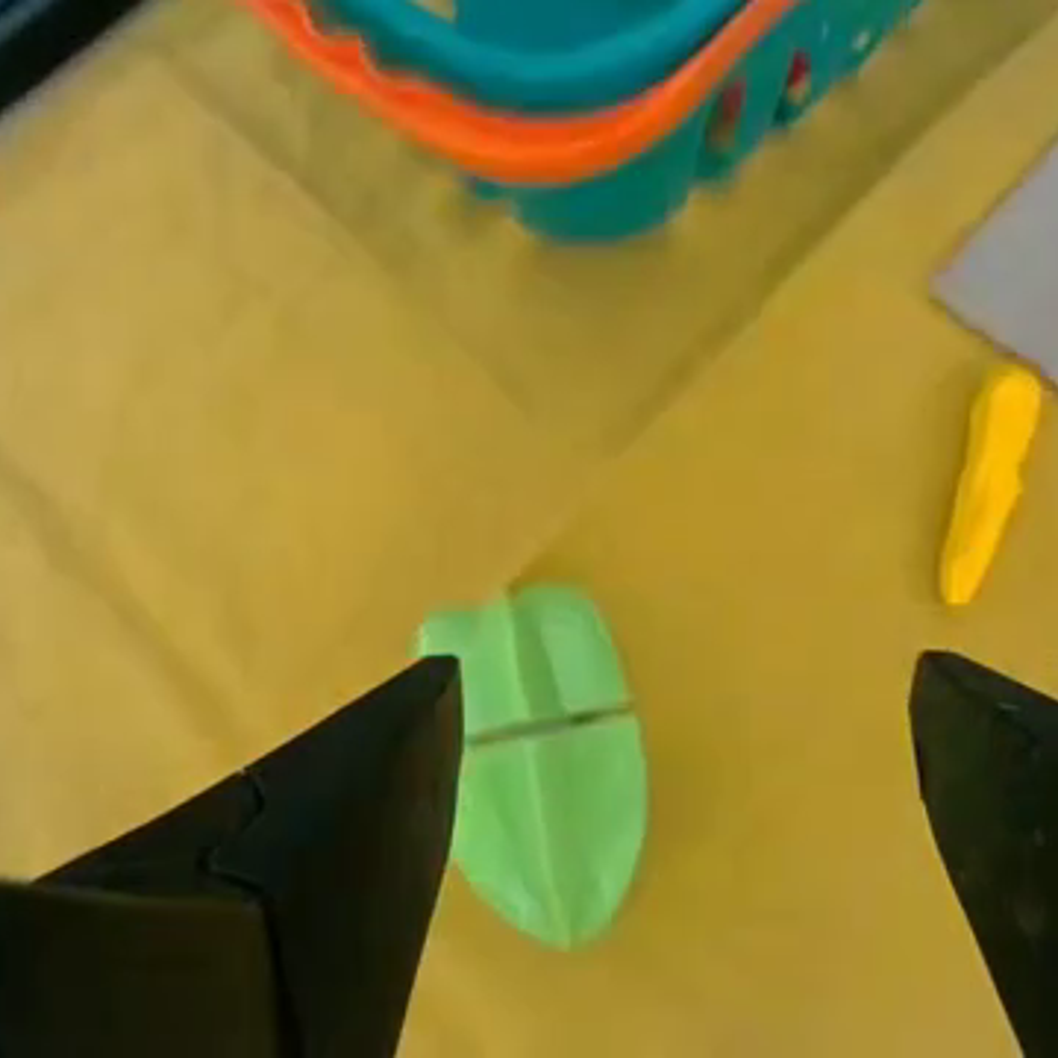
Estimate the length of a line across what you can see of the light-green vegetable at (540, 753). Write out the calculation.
Physical size ~ 7.4 cm
Endpoints: (513, 595), (574, 945)
Size in the image = sqrt((574 - 513)**2 + (945 - 595)**2) = 355 px
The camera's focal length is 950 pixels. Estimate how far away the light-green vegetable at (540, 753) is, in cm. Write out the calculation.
Depth = focal length * physical size / size in the image = 950 * 7.4 / 355 = 19.8 cm
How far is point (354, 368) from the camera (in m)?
0.26
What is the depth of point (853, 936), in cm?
21.5
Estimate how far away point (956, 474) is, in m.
0.25
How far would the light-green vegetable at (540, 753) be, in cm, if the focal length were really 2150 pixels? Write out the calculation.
Depth = focal length * physical size / size in the image = 2150 * 7.4 / 355 = 44.8 cm
